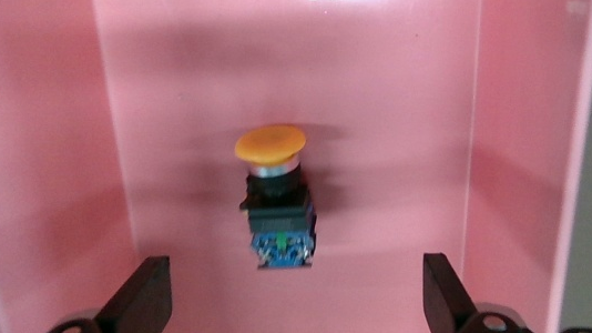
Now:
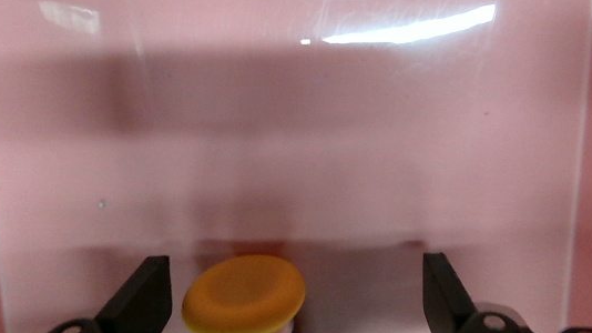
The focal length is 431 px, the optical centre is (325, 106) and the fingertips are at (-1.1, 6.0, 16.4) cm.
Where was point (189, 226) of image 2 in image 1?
[235, 114]
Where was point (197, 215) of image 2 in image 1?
[240, 106]
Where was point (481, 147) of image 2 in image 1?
[414, 56]
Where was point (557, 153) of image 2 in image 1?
[462, 59]
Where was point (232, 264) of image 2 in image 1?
[262, 133]
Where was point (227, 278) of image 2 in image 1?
[260, 134]
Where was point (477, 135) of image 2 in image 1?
[411, 49]
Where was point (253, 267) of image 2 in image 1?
[275, 130]
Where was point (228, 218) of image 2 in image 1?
[259, 107]
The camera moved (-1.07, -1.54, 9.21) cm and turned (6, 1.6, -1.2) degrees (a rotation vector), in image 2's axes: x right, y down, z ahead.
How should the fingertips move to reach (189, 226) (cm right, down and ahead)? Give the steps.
Same point in image 1: (235, 114)
Lens distortion: small
With the camera's turn undone = (235, 114) rotated by (-6, -1.6, 1.2) degrees = (221, 158)
Disparity in y = 158 − 226 = -68 px
Pixels from centre = 158 − 106 = 52 px
Depth = (focal length × move down − pixels from centre × move ahead) ÷ disparity = (431 × (-1.54) − 52 × 9.21) ÷ (-68) = (-663.74 − 478.92) ÷ (-68) = -1142.66 ÷ (-68) = 16.8 cm
Right of the camera = (x − centre x) × depth ÷ focal length = (189 − 325) × 16.8 ÷ 431 = -5.3 cm
Down from the camera = (y − centre y) × depth ÷ focal length = (226 − 106) × 16.8 ÷ 431 = 4.7 cm
Offset = (right, down, depth) − fingertips = (-5.3, 4.7, 16.8) − (-1.1, 6.0, 16.4) = (-4.2, -1.3, 0.4) cm
Is that point where the fingertips would close? maybe
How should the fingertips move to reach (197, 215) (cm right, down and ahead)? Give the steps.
Same point in image 1: (240, 106)
Lens distortion: small
With the camera's turn undone = (240, 106) rotated by (-6, -1.6, 1.2) degrees = (226, 150)
Disparity in y = 150 − 215 = -65 px
Pixels from centre = 150 − 106 = 44 px
Depth = (focal length × move down − pixels from centre × move ahead) ÷ disparity = (431 × (-1.54) − 44 × 9.21) ÷ (-65) = (-663.74 − 405.24) ÷ (-65) = -1068.98 ÷ (-65) = 16.4 cm
Right of the camera = (x − centre x) × depth ÷ focal length = (197 − 325) × 16.4 ÷ 431 = -4.9 cm
Down from the camera = (y − centre y) × depth ÷ focal length = (215 − 106) × 16.4 ÷ 431 = 4.1 cm
Offset = (right, down, depth) − fingertips = (-4.9, 4.1, 16.4) − (-1.1, 6.0, 16.4) = (-3.8, -1.9, 0.0) cm
Is that point where the fingertips would close? maybe
